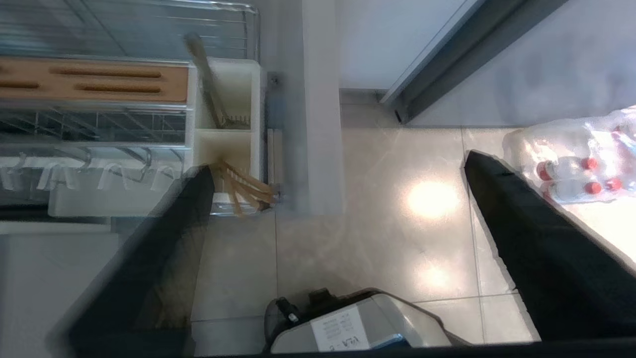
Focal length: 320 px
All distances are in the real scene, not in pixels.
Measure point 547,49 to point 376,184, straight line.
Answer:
49.8 cm.
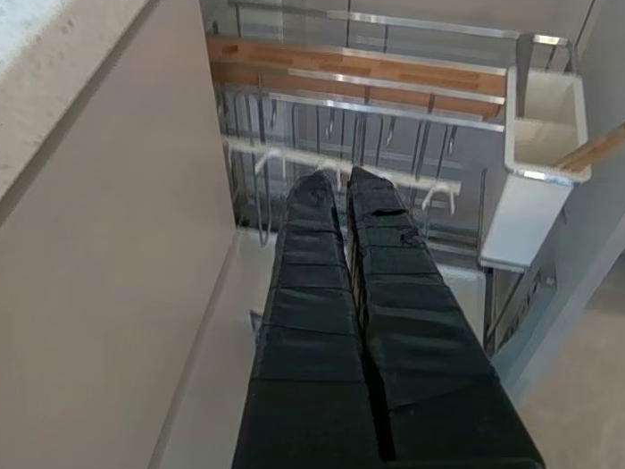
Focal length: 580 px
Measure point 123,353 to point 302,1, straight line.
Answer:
58.6 cm.
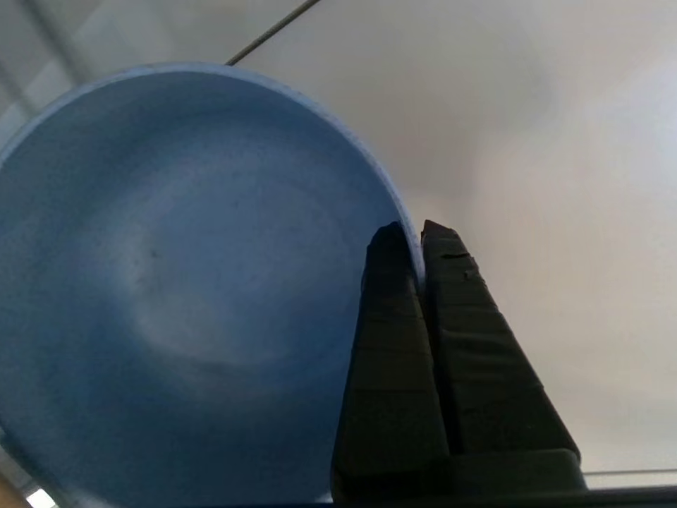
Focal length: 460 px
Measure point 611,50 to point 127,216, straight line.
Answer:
20.1 cm.
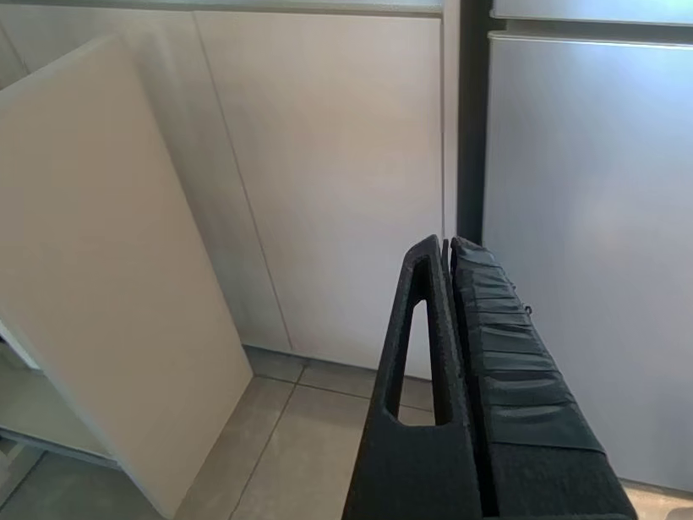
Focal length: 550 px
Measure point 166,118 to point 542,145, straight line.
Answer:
52.8 cm.
